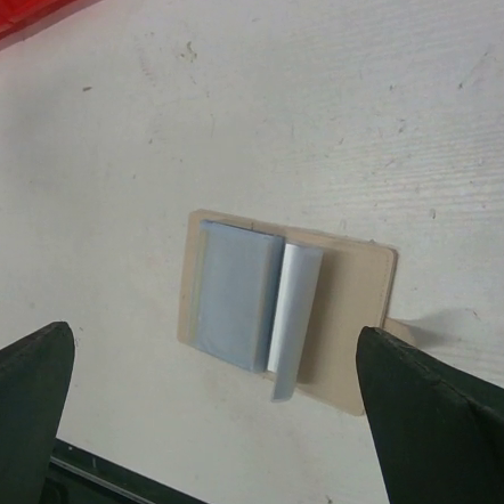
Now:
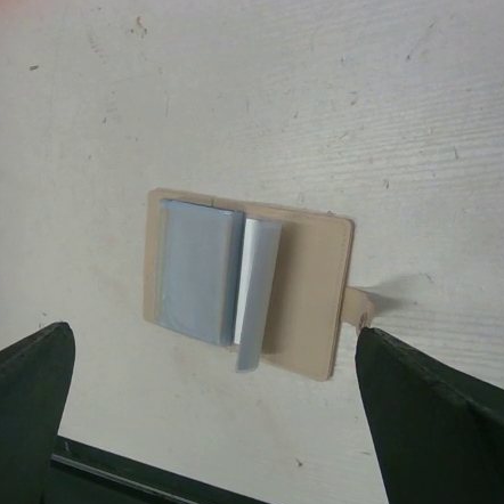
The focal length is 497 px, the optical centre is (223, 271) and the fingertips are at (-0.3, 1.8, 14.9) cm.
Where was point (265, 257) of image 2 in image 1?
[304, 283]
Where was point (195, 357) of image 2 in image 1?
[227, 382]
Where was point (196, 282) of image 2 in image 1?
[232, 305]
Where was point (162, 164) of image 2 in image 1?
[204, 186]
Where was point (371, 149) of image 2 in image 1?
[418, 178]
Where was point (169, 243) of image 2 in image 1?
[207, 265]
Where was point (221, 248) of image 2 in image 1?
[260, 272]
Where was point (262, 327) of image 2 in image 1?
[299, 356]
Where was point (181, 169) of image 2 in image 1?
[223, 191]
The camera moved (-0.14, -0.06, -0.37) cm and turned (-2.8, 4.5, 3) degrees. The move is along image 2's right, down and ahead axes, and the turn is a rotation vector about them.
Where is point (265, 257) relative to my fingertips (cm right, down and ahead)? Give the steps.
In image 1: (304, 283)
Lens distortion: small
Corrected for the turn = (304, 283) rotated by (2.8, -4.5, -3) degrees = (264, 256)
Shift in x = 264 - 265 = -1 px, too small to triangulate
Estimated depth ~ 32.4 cm
Right of the camera = (x - centre x) * depth / focal length = (265 - 223) * 32.4 / 497 = 2.7 cm
Down from the camera = (y - centre y) * depth / focal length = (257 - 271) * 32.4 / 497 = -0.9 cm
From the fingertips = (right, down, depth) - fingertips = (2.7, -0.9, 32.4) - (-0.3, 1.8, 14.9) = (3.0, -2.7, 17.5) cm
Between the fingers? no
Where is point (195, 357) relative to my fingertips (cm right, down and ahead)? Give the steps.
In image 1: (227, 382)
Lens distortion: small
Corrected for the turn = (227, 382) rotated by (2.8, -4.5, -3) degrees = (193, 358)
Shift in x = 193 - 195 = -2 px, too small to triangulate
Estimated depth ~ 37.8 cm
Right of the camera = (x - centre x) * depth / focal length = (195 - 223) * 37.8 / 497 = -2.1 cm
Down from the camera = (y - centre y) * depth / focal length = (357 - 271) * 37.8 / 497 = 6.5 cm
From the fingertips = (right, down, depth) - fingertips = (-2.1, 6.5, 37.8) - (-0.3, 1.8, 14.9) = (-1.8, 4.7, 22.9) cm
Between the fingers? no
